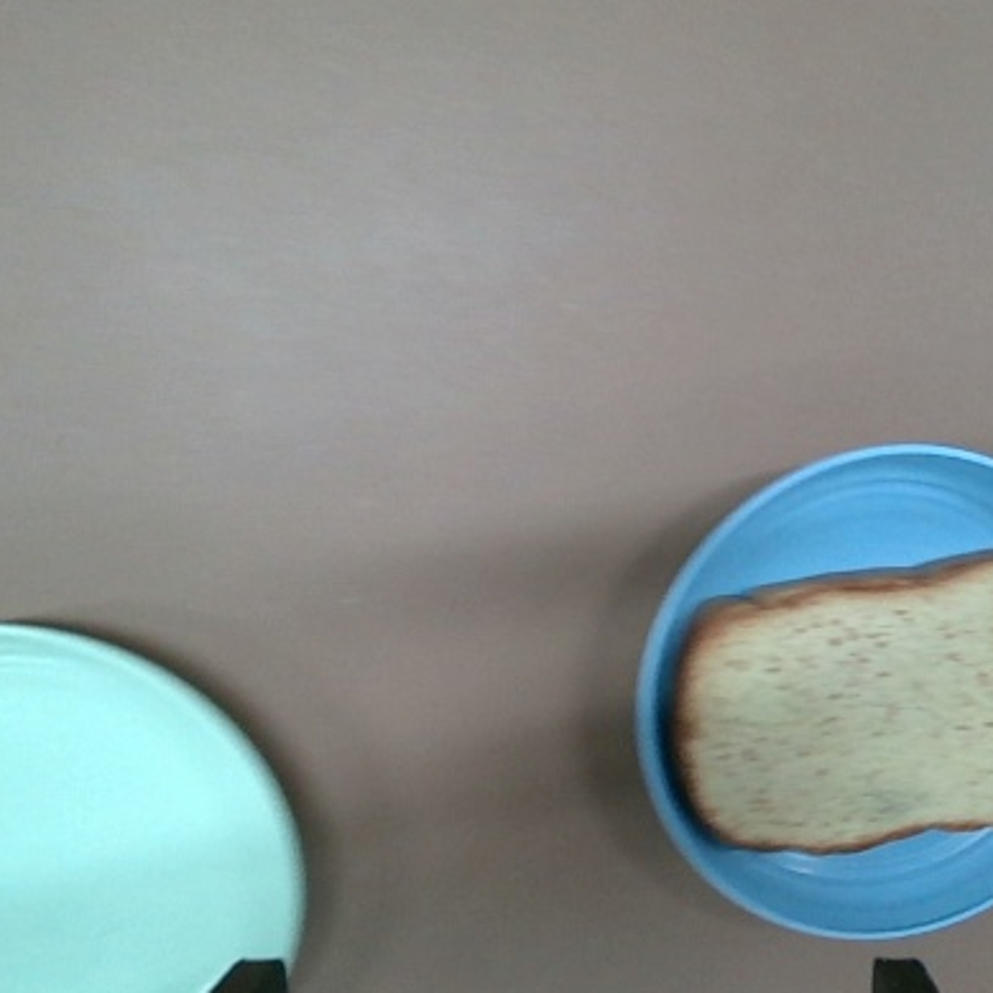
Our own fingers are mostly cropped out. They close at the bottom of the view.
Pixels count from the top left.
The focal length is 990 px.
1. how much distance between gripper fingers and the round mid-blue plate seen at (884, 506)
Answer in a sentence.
The distance from the fingertips to the round mid-blue plate seen at (884, 506) is 10.3 inches.
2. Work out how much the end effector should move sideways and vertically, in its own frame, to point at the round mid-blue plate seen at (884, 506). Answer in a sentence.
The alignment correction needed for the round mid-blue plate seen at (884, 506) in the end effector's frame is 4.0 inches to the right and 3.2 inches up.
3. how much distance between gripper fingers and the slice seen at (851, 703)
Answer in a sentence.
The distance from the fingertips to the slice seen at (851, 703) is 9.3 inches.
